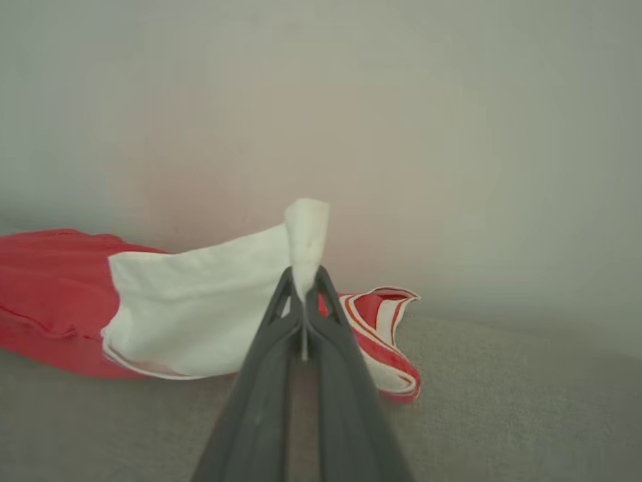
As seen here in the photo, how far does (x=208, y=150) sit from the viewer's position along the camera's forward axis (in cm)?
38.6

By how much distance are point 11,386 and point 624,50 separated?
49.9cm

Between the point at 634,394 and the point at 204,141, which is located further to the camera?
the point at 204,141

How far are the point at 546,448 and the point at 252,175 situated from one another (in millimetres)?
359

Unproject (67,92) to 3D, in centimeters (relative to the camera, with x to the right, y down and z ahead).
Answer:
(-30.1, -17.7, 39.0)

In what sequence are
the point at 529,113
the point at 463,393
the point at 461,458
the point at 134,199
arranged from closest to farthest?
the point at 461,458 → the point at 463,393 → the point at 529,113 → the point at 134,199

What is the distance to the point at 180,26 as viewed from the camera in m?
0.32

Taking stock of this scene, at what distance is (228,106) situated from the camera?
35.2 centimetres

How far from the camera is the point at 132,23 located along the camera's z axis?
1.088ft

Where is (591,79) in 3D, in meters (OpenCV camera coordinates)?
(0.216, -0.129, 0.267)

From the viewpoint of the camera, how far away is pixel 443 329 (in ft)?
0.87

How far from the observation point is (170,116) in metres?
0.38

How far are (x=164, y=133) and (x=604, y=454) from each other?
483 mm

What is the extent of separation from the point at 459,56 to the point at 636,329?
0.37m

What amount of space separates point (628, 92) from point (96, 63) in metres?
0.51

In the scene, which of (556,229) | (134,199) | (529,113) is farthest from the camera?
(134,199)

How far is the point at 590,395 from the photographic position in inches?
8.83

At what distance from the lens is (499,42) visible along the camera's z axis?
0.27 meters

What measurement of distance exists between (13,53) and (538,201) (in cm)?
60.6

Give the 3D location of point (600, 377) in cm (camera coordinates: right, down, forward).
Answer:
(21.3, 10.3, 23.8)

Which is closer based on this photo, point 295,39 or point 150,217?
point 295,39

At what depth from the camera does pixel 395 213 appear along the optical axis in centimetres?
36.9

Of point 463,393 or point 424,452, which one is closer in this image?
point 424,452
